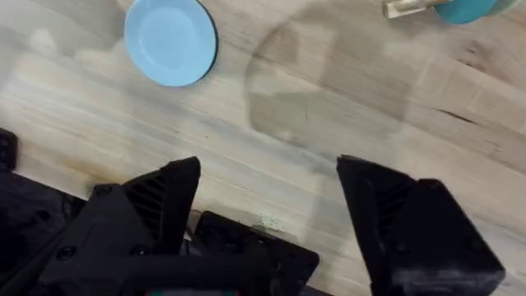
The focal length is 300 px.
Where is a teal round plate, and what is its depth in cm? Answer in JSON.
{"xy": [459, 11], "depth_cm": 27.4}
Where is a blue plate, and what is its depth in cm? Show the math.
Position in the image: (170, 37)
Edge pixels: (126, 43), (216, 43)
Apparent size = 216 - 126 = 90 px
Real size ~ 11.6 cm
Depth = focal length * real size / apparent size = 300 * 11.6 / 90 = 38.7 cm
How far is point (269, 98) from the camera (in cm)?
39.4
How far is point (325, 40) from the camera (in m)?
0.361
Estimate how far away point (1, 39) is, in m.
0.396
